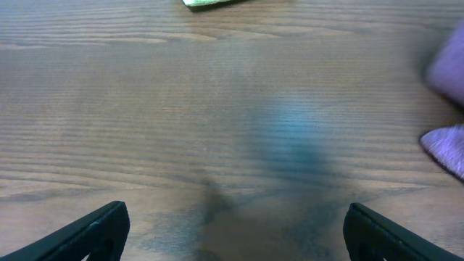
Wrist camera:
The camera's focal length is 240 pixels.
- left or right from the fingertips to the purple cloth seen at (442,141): right
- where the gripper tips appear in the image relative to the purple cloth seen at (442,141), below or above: below
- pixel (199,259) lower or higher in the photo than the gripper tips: lower
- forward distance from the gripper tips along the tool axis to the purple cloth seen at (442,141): 10cm
